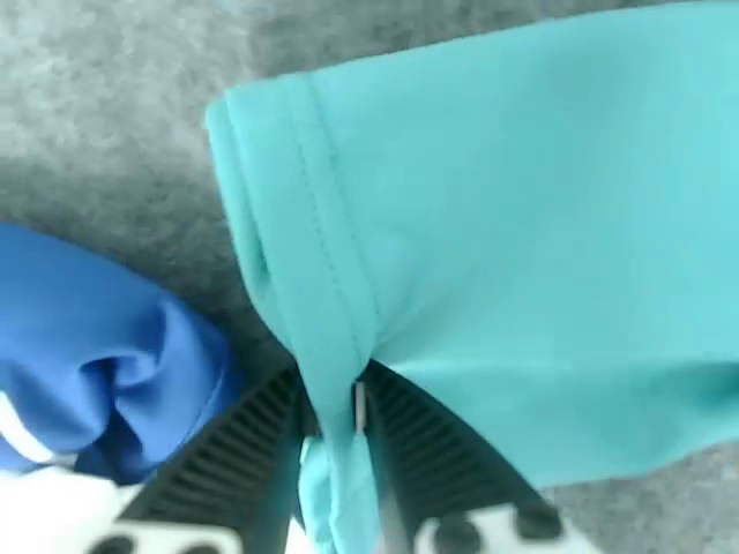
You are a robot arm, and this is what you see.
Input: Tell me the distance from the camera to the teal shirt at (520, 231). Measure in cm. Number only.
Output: 13.8
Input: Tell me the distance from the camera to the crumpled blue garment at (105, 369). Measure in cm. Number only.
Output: 12.3
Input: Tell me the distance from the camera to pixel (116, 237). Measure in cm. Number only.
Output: 15.9
